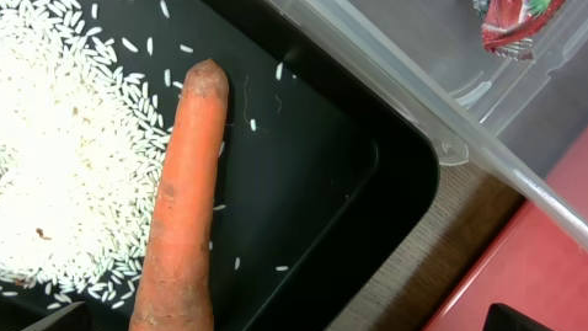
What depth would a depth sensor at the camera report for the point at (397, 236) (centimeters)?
Roughly 16.9 cm.
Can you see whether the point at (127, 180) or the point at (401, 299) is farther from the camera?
The point at (401, 299), I'd say.
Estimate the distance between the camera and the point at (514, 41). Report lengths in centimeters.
About 15.9 cm.
